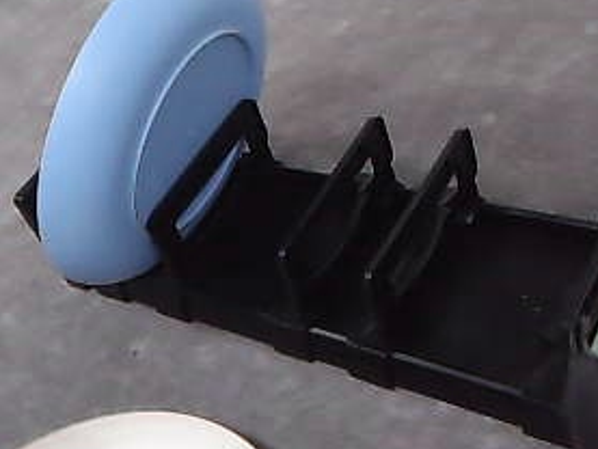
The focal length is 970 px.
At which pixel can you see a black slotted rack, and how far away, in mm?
(381, 286), 458 mm

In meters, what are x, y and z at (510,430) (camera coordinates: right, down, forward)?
(0.095, 0.092, 0.458)

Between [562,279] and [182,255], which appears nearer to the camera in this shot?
[562,279]

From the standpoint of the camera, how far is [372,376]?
495 millimetres

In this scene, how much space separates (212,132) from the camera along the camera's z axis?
543 mm

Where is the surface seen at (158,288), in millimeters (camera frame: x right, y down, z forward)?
(-80, 37, 557)

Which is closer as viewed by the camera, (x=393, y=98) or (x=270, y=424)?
(x=270, y=424)

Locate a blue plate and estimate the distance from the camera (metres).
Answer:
(141, 104), 0.461 metres

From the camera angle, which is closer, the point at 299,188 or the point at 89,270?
the point at 89,270

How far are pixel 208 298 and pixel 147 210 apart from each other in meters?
0.063

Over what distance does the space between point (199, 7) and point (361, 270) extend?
0.163 meters

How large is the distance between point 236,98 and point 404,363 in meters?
0.179

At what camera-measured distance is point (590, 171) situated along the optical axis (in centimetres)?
55.2

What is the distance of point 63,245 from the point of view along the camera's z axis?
0.486 metres

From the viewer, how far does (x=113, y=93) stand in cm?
44.7

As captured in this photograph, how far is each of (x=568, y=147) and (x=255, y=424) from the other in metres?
0.237

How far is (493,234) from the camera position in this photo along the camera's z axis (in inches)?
20.90

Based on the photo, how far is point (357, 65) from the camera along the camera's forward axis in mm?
684

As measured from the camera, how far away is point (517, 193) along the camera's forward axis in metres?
0.556
